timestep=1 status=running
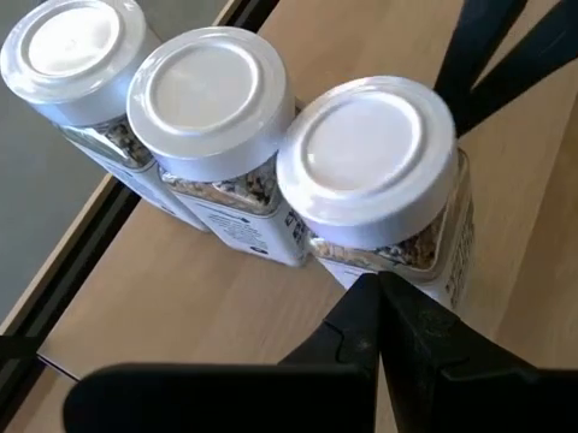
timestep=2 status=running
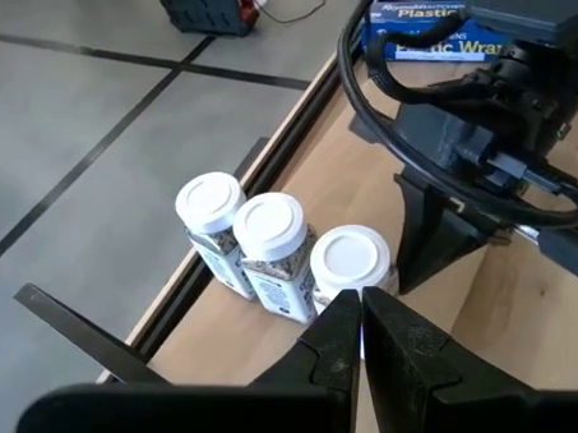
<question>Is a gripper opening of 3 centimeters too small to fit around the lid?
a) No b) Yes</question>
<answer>b) Yes</answer>
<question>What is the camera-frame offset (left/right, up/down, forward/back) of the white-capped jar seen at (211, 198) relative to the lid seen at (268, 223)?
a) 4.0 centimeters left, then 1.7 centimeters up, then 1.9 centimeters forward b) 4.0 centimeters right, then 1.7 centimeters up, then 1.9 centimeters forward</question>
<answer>a) 4.0 centimeters left, then 1.7 centimeters up, then 1.9 centimeters forward</answer>
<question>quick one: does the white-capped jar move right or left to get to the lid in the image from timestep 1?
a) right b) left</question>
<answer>a) right</answer>
